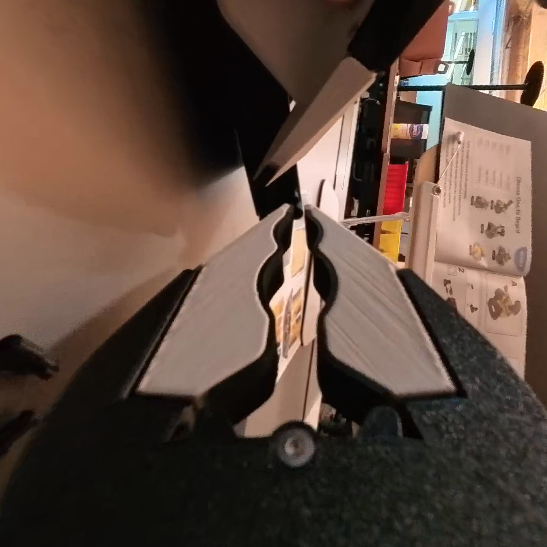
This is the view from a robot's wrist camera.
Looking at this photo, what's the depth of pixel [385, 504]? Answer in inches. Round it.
Depth: 2 in.
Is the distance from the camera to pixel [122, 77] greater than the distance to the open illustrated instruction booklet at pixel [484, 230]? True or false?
false
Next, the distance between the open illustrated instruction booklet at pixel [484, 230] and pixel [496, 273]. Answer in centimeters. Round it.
roughly 5 cm
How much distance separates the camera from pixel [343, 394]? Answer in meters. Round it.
The depth is 0.07 m.
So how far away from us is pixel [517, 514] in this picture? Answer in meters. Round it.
0.05 m, roughly.
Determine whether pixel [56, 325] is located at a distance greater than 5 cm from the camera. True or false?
true
